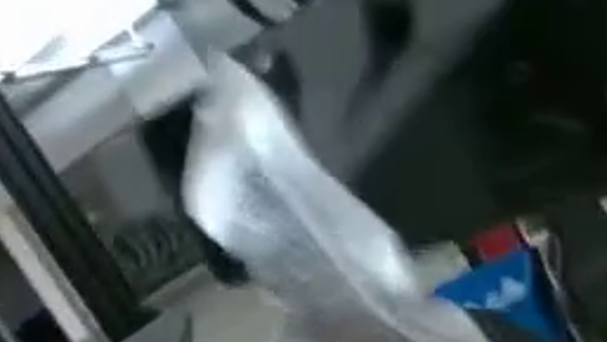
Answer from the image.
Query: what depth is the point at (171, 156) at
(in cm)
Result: 21.7 centimetres
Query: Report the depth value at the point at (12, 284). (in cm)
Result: 527.7 centimetres
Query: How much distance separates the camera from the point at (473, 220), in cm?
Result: 13.3 centimetres
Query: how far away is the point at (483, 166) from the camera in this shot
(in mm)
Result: 136 millimetres
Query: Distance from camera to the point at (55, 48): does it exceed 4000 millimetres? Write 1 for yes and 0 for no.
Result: 1
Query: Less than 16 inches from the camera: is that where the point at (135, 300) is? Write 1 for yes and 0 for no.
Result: 0
